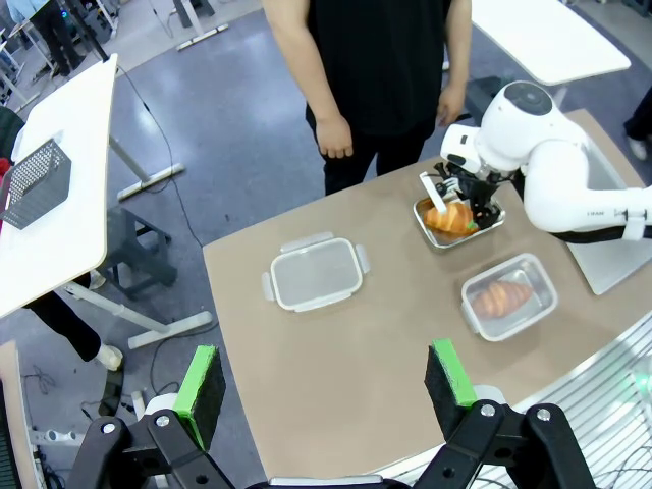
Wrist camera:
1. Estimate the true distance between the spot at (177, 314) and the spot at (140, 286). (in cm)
about 27.5 centimeters
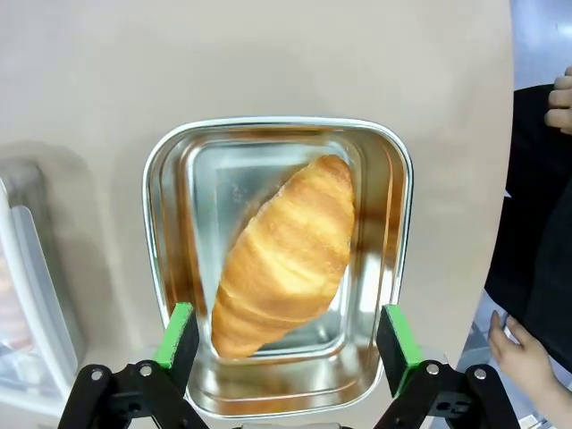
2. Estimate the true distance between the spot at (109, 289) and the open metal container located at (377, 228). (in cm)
about 18.8 centimeters
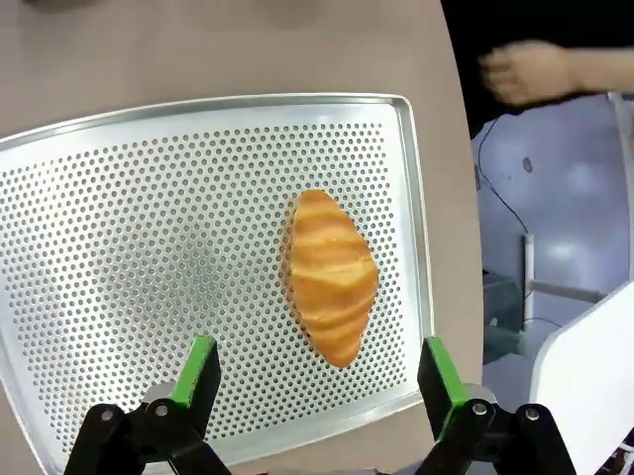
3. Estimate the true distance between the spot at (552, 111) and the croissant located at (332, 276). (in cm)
about 217.7 centimeters
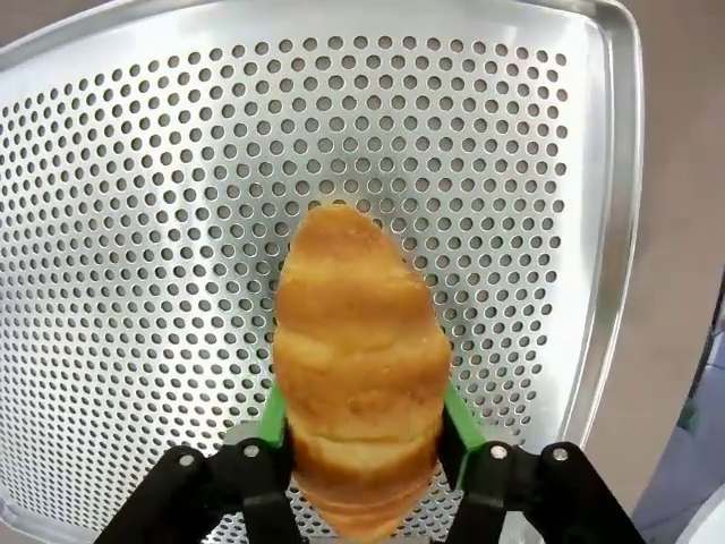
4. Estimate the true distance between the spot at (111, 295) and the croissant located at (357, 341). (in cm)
about 10.9 centimeters
